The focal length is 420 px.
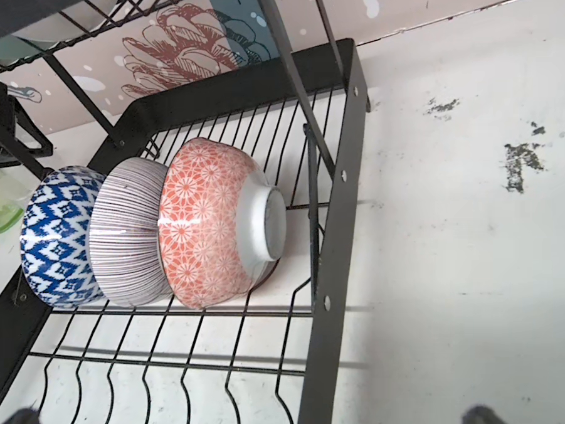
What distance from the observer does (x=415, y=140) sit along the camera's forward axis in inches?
14.83

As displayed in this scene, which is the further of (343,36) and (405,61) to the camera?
(343,36)

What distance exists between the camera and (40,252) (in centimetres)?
31.2

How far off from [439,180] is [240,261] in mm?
172

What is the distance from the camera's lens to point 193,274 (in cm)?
26.4

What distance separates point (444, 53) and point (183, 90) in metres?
0.28

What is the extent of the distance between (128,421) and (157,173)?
172 millimetres

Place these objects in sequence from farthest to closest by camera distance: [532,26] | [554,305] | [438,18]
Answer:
[438,18] > [532,26] > [554,305]

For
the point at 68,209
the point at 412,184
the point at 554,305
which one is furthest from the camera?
the point at 412,184

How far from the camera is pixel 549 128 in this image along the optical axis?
1.090ft

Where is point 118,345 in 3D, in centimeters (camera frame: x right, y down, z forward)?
(-13.2, 10.0, 33.6)

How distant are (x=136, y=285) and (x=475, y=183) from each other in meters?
0.26

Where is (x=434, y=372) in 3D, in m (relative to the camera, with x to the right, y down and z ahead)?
(0.085, 0.085, 0.254)

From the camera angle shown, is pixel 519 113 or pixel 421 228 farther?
pixel 519 113

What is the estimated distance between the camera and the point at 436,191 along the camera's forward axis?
33.4cm

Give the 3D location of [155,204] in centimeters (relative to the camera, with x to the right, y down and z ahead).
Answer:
(-9.2, -0.6, 29.9)

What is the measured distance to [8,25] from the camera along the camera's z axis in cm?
18.8

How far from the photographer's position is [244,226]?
26.8 cm

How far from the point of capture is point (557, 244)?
27.3 centimetres

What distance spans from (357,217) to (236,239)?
0.12 metres

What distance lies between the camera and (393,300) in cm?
29.0

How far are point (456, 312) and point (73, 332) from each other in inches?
12.68

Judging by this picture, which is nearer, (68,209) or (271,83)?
(68,209)
